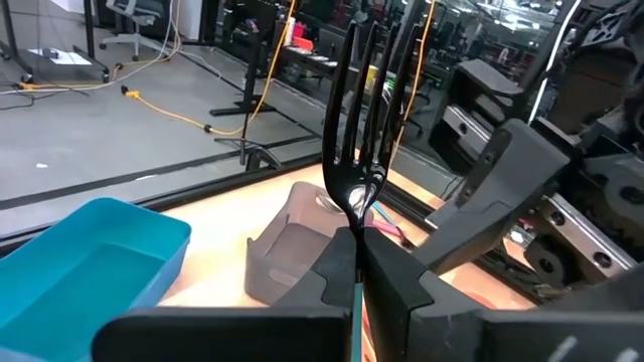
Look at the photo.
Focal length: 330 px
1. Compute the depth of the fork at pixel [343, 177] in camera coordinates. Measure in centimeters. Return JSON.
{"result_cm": 10.5}
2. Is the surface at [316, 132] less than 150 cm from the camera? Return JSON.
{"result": false}
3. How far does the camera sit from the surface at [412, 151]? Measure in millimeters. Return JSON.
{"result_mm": 3620}
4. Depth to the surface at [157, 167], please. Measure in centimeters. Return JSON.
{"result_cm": 208.9}
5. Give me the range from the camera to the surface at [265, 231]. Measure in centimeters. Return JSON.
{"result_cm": 44.7}
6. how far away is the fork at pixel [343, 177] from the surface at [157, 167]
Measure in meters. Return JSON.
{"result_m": 2.264}
